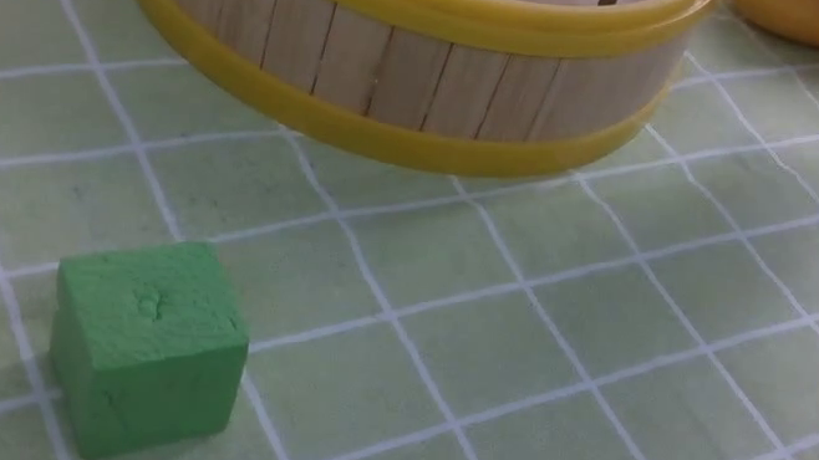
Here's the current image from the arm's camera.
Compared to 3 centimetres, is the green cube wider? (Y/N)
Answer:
Y
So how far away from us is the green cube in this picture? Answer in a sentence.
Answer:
It's roughly 25.0 centimetres from the lens.
